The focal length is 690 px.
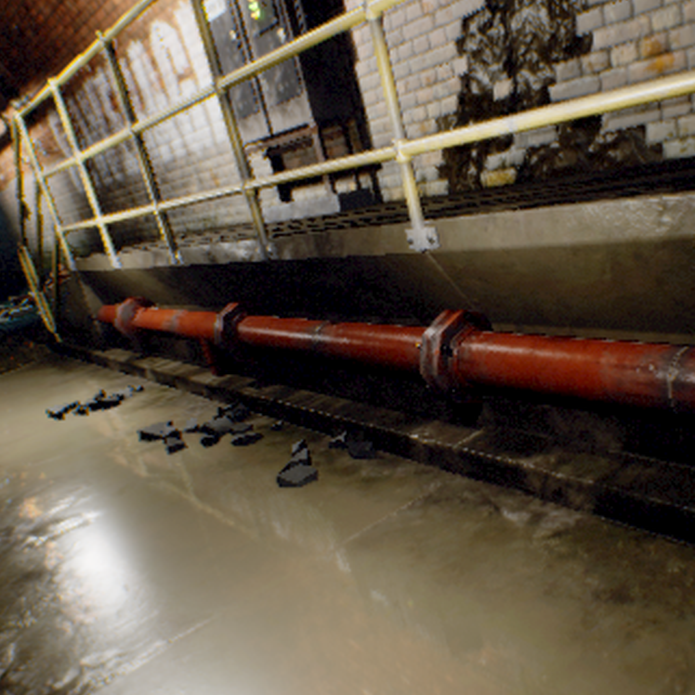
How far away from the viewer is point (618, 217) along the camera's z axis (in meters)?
1.80

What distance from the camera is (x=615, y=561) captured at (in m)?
1.87

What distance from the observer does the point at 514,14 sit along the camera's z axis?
3542 millimetres

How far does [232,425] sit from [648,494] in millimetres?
2603

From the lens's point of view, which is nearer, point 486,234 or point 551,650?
point 551,650

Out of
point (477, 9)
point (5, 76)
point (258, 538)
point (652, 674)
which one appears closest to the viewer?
point (652, 674)

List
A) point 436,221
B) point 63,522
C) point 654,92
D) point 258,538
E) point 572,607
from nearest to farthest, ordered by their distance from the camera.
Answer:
point 654,92
point 572,607
point 436,221
point 258,538
point 63,522

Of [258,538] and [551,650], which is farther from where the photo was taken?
[258,538]

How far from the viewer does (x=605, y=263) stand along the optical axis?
1.94 meters

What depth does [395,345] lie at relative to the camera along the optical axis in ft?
9.69

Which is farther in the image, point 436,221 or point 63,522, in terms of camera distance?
point 63,522

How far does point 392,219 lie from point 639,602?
186cm

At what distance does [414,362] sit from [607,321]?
89cm

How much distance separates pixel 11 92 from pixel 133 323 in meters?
7.16

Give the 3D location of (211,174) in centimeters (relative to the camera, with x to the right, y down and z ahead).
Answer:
(-125, -169, 725)

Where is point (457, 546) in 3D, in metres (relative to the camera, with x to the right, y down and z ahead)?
(0.37, 0.65, 2.20)

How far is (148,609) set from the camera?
2.39m

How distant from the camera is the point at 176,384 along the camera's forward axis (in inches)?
210

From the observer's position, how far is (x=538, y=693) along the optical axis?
1.50 metres

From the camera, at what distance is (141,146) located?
4.50 meters

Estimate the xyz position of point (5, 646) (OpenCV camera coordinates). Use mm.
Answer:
(-1041, 949, 2424)

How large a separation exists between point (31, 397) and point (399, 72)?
13.3 feet

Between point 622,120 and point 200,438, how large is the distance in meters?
2.69
